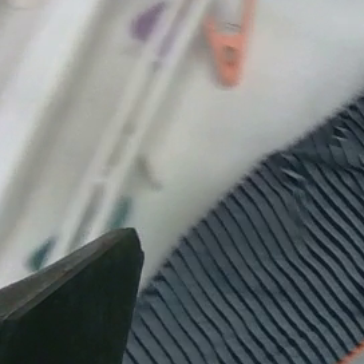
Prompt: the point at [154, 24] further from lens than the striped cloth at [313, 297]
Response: yes

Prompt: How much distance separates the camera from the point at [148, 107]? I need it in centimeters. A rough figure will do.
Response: 31

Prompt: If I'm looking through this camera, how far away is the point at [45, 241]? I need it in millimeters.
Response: 337

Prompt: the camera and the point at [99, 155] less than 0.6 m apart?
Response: yes

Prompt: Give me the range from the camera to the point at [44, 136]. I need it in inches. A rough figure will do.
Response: 14

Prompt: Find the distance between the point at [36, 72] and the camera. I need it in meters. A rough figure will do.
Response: 0.32

